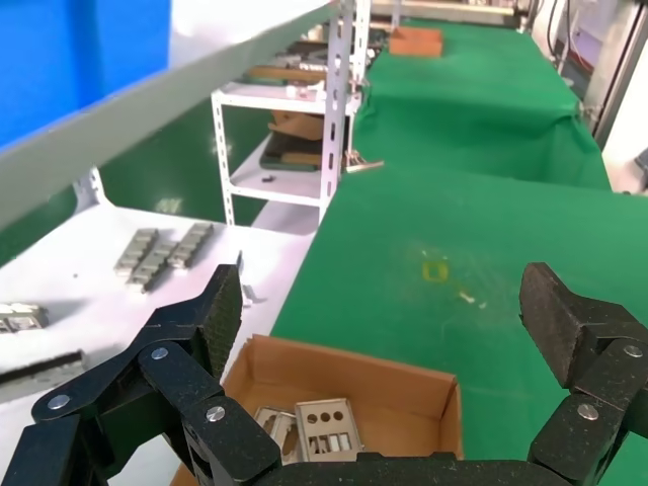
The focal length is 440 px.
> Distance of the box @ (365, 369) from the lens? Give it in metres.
roughly 0.364 m
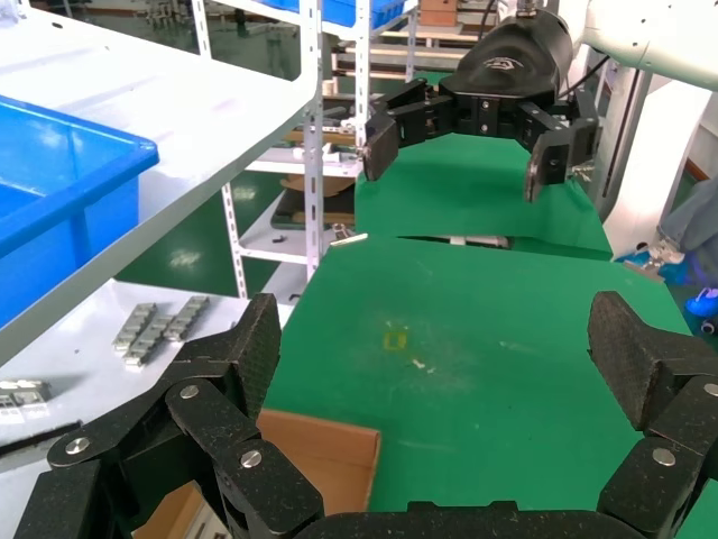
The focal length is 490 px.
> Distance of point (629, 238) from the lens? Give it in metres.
roughly 1.878 m
